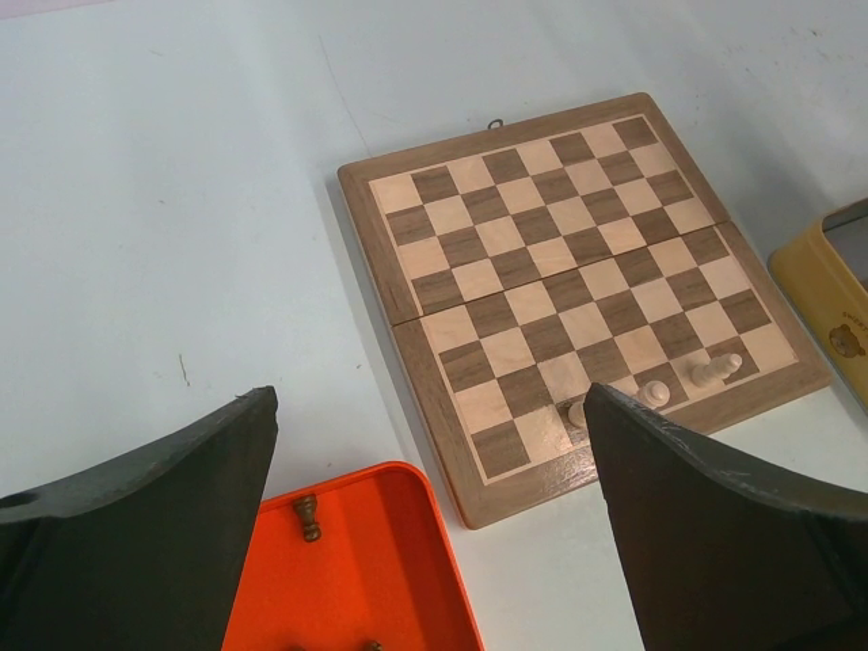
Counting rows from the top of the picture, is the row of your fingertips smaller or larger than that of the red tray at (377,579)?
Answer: smaller
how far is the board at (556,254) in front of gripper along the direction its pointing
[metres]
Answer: 0.215 metres
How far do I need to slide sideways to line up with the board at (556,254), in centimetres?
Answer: 9.1 centimetres right
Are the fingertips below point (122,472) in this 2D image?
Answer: no
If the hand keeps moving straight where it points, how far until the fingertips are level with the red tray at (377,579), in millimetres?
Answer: 7 millimetres
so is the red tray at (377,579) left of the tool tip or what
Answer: yes
